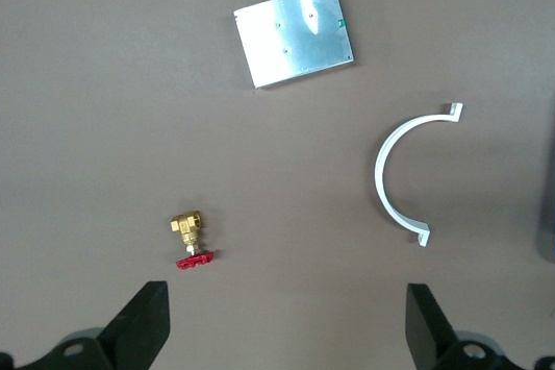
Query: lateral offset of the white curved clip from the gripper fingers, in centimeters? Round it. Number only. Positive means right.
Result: +14
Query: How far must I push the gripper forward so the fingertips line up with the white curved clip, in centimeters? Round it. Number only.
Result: 38
